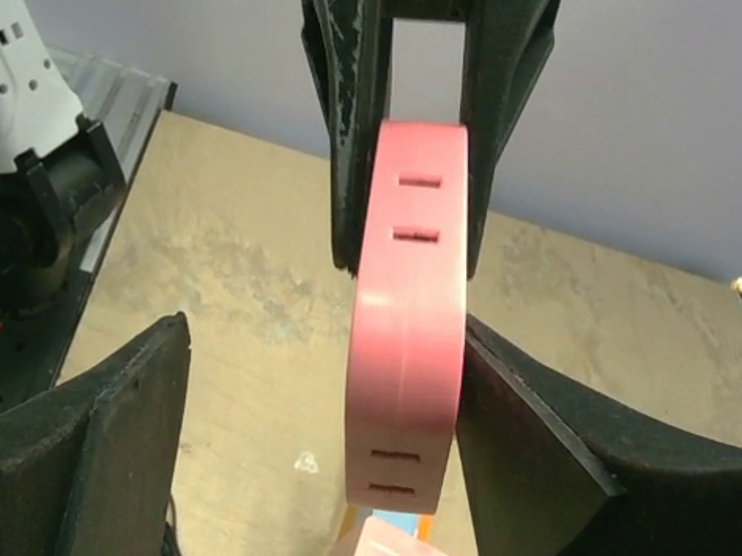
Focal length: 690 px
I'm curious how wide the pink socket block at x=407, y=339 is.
1.6cm
